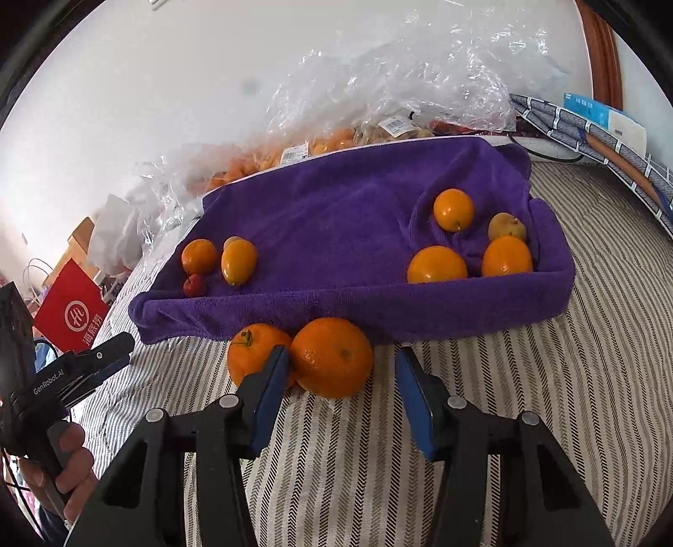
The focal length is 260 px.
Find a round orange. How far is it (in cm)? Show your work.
Position in the image: (332, 354)
Edge pixels: (332, 317), (332, 398)
Size in the image = 398 - 317 = 81 px
Real size ≈ 3.9 cm
Distance = focal length * real size / size in the image = 260 * 3.9 / 81 = 12.5 cm
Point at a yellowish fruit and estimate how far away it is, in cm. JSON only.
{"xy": [503, 224], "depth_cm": 13.5}
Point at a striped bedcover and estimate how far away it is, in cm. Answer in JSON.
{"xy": [342, 473], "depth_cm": 10.2}
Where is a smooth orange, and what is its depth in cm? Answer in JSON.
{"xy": [454, 208], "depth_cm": 16.3}
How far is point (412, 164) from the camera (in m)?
0.24
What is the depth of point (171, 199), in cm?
32.9
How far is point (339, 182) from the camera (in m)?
0.27
